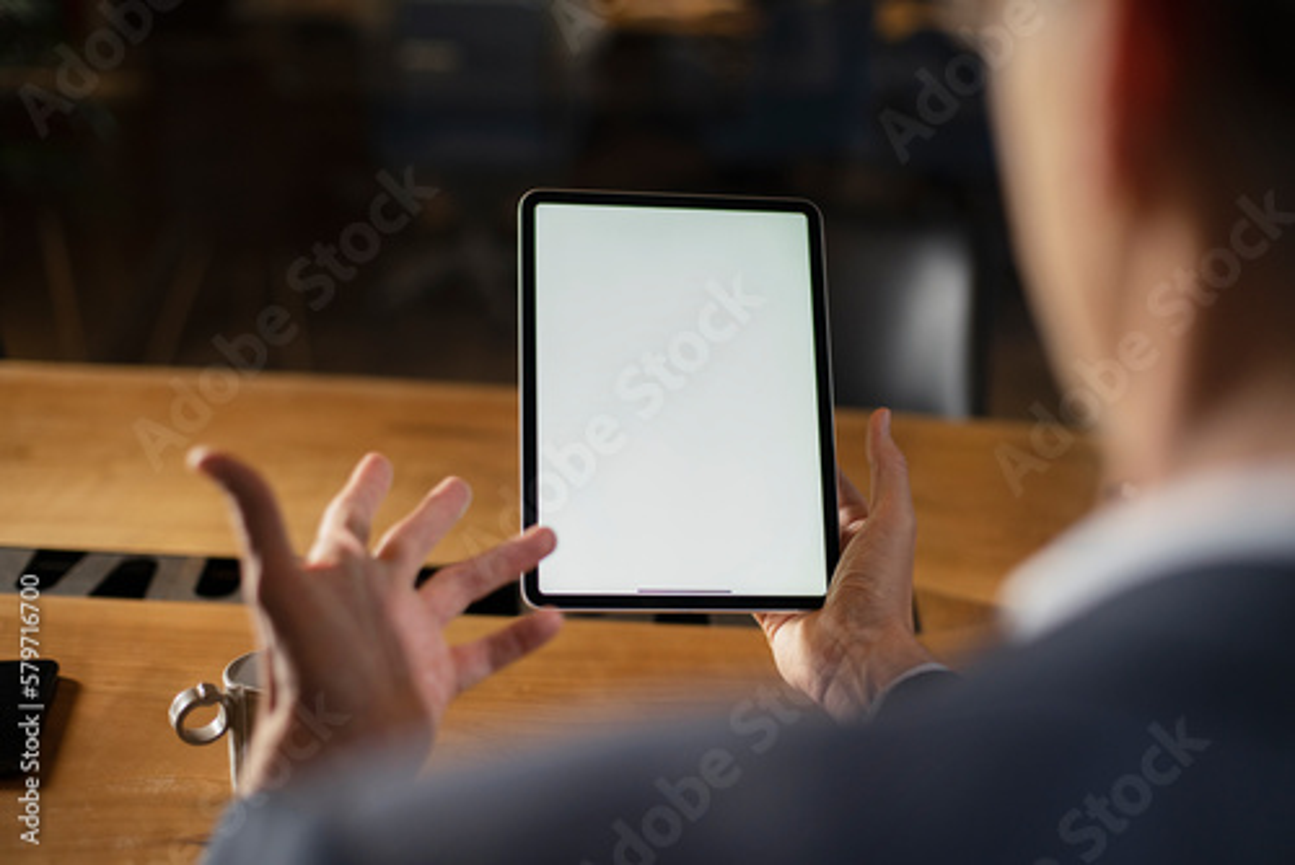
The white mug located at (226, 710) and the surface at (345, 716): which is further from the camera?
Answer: The white mug located at (226, 710)
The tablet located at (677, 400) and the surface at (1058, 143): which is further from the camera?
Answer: The tablet located at (677, 400)
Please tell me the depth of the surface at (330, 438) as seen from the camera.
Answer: ~175.9 cm
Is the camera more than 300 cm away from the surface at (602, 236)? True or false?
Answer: False
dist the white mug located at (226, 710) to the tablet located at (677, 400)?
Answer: ~34.2 cm
